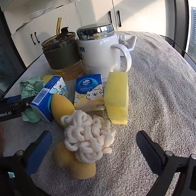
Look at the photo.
- Compare the depth of pixel 48,87 and pixel 84,117; which is closer to the camera? Format: JSON
- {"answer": "pixel 84,117"}
- Please report the distance between the lens and the cream chenille scrunchie at 88,136. I need it in mm. A rough figure will do. Format: JSON
- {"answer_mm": 102}
- dist the yellow egg-shaped sponge at 60,107 to the cream chenille scrunchie at 88,136 (mm)? A rough figure will do. Format: JSON
- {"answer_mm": 70}
- What's nearer the camera in this picture, pixel 164,62 or pixel 21,143? Format: JSON
- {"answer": "pixel 21,143"}
